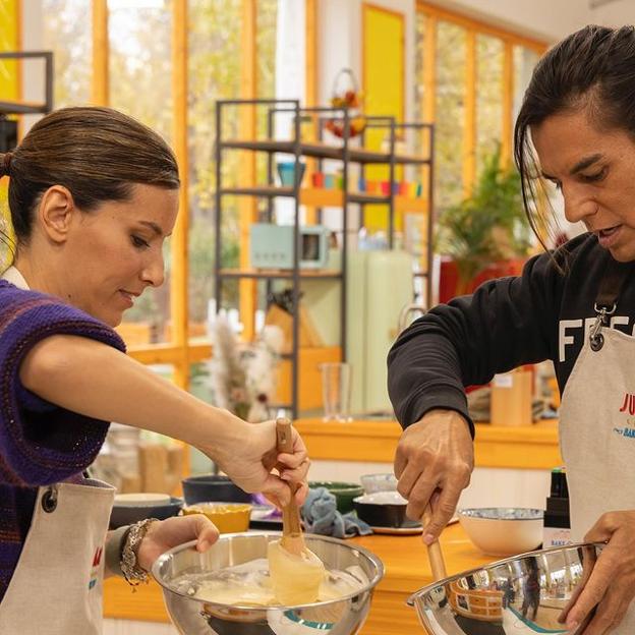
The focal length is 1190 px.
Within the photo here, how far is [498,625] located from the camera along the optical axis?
1599 millimetres

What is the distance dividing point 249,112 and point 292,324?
187cm

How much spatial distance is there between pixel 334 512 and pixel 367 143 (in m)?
6.67

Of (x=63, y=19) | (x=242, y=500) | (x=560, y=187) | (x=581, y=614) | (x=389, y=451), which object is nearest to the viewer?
(x=581, y=614)

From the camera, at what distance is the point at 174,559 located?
1.64 m

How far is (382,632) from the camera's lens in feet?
8.10

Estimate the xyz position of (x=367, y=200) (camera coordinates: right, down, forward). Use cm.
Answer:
(33, -76, 775)

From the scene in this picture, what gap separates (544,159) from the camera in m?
1.87

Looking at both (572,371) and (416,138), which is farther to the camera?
(416,138)

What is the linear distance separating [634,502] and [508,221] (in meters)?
6.83

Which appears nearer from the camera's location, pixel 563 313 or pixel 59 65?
pixel 563 313

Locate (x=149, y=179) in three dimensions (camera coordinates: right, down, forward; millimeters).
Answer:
(-241, -197, 1704)

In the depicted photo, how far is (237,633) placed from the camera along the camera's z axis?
144 centimetres

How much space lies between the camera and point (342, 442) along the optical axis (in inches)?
162

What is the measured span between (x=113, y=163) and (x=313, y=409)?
5.58 metres

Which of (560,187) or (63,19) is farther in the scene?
(63,19)

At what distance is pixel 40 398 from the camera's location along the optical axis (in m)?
1.29

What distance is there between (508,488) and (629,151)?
7.32 ft

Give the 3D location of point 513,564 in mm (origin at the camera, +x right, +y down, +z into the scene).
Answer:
(269, 339, 1637)

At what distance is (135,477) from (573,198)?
3.34m

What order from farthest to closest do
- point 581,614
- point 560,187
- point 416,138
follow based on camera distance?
point 416,138 → point 560,187 → point 581,614

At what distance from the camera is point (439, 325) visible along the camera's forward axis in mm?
2184

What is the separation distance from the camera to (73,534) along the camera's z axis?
1.59 m
